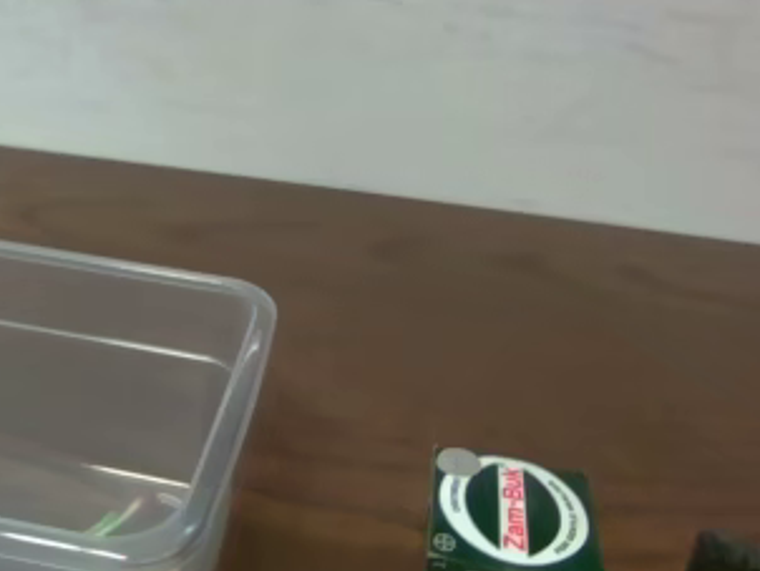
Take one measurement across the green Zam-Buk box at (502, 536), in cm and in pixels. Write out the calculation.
Real size ≈ 6.1 cm
Edge pixels: (430, 522), (600, 555)
Size in the image = √((600 - 430)² + (555 - 522)²) = 173 px
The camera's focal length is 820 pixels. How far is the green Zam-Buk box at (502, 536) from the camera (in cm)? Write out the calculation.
Depth = focal length · real size / size in the image = 820 · 6.1 / 173 = 28.9 cm
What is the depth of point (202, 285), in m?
0.304
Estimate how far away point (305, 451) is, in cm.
36.6
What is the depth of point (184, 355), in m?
0.323
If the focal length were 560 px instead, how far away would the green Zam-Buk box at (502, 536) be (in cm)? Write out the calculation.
Depth = focal length · real size / size in the image = 560 · 6.1 / 173 = 19.7 cm
